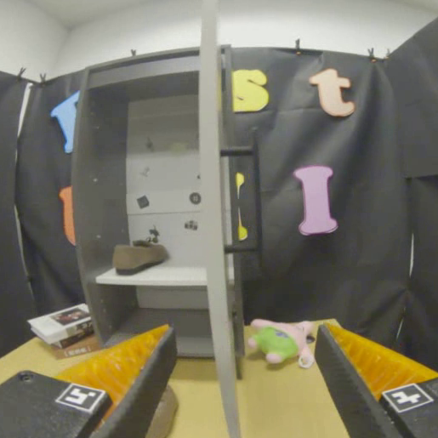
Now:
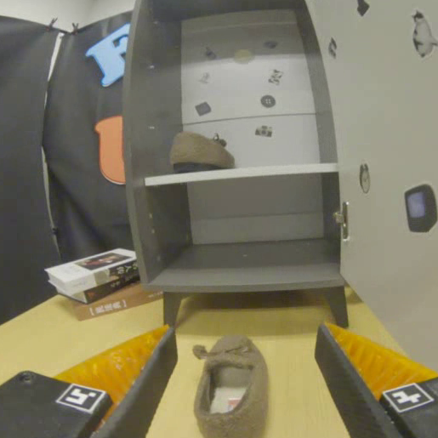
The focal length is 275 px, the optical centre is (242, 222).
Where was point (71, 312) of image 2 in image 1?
[50, 353]
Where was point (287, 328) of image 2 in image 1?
[202, 376]
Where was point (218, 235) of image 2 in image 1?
[155, 303]
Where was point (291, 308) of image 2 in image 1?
[206, 363]
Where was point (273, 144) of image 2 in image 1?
[198, 237]
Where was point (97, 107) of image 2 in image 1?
[61, 173]
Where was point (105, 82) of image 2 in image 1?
[67, 148]
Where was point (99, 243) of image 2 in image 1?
[67, 295]
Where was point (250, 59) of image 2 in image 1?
[183, 154]
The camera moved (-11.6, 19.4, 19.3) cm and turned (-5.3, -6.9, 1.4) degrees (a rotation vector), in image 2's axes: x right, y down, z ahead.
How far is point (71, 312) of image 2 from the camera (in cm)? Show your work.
In image 1: (50, 353)
Lens distortion: too large to triangulate
Estimated depth ≈ 56.4 cm
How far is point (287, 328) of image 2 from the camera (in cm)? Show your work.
In image 1: (202, 376)
Lens distortion: too large to triangulate
Estimated depth ≈ 48.3 cm
